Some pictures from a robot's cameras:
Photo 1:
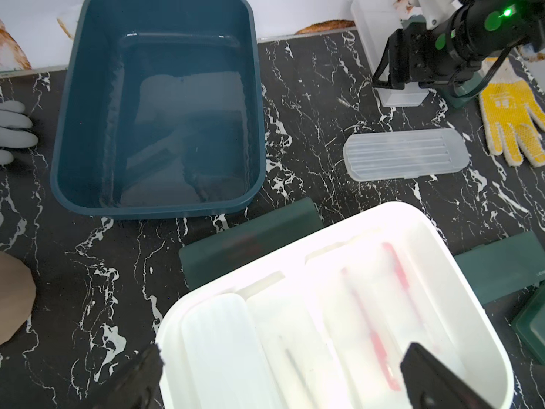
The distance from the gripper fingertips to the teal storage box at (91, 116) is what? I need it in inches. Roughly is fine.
16 inches

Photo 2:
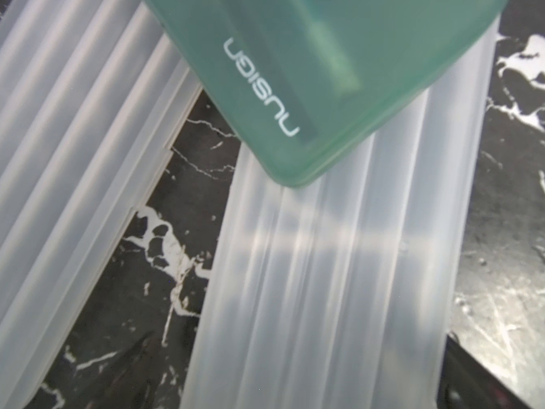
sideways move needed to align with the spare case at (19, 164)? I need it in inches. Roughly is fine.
4 inches to the left

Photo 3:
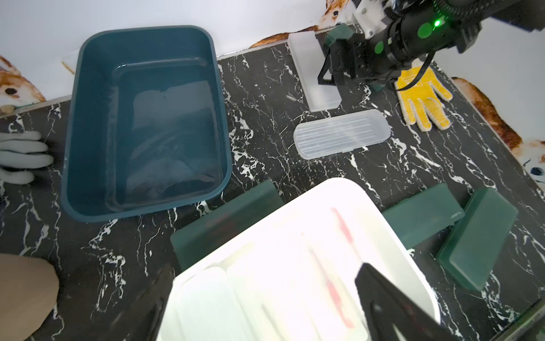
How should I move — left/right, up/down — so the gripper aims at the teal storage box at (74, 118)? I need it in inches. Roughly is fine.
12 inches to the left; 0 inches up

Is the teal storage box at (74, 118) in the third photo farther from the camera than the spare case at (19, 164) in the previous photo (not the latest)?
Yes

